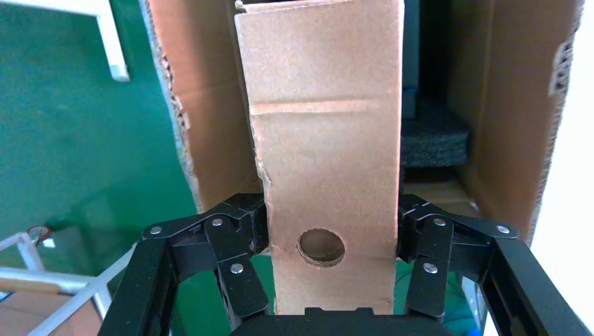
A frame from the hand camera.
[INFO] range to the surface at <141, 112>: 121 cm
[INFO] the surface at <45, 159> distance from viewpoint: 144 cm
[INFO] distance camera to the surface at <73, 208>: 155 cm
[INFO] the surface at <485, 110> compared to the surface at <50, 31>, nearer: the surface at <485, 110>
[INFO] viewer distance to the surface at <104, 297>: 108 cm
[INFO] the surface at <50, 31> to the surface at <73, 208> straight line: 85 cm
